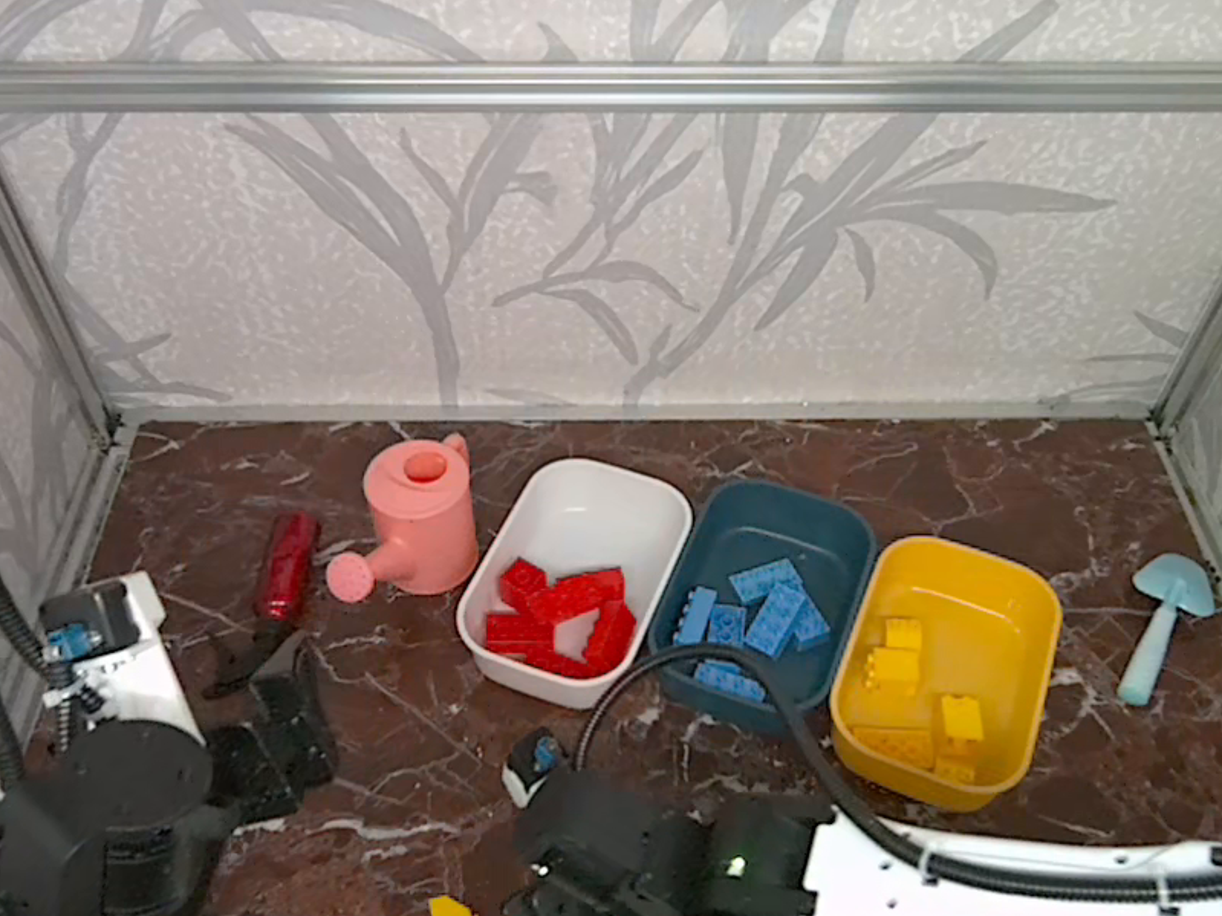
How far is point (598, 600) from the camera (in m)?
1.029
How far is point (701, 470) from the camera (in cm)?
118.6
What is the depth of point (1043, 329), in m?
1.203
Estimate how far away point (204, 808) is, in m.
0.428
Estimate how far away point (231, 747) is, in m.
0.535
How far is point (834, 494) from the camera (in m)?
1.166
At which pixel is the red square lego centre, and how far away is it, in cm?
(522, 584), 104.0 cm
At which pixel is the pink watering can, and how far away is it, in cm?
(419, 490), 101.2 cm
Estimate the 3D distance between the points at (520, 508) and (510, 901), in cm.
44.8
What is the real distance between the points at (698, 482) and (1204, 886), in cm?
75.0
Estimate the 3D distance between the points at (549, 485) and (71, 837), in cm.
71.6
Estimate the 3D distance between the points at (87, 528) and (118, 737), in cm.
80.0
